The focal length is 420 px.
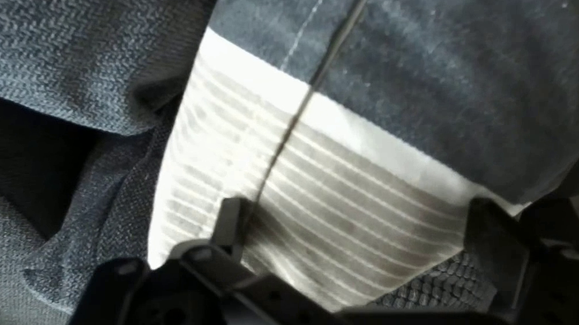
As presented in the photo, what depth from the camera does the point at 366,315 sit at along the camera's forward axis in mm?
95

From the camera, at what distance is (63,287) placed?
250 mm

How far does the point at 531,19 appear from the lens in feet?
0.457

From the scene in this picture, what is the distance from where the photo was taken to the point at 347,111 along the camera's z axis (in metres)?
0.146

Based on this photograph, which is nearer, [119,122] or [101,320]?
[101,320]

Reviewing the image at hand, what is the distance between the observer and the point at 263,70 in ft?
0.508

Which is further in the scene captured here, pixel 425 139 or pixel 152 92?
pixel 152 92

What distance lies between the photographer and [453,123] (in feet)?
0.486

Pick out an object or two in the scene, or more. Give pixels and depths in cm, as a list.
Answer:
- striped pillow (341,172): 15.0 cm

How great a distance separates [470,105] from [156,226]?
0.439 feet

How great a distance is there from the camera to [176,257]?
0.377 feet

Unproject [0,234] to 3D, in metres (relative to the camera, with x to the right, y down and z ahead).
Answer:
(-0.198, 0.050, 0.283)

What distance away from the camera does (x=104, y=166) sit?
27.1cm

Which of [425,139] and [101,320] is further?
[425,139]

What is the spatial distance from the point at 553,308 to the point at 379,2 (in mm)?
102

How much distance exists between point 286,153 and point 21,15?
13.2 centimetres

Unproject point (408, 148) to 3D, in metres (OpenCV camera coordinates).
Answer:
(0.041, -0.005, 0.149)

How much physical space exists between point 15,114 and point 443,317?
265 mm
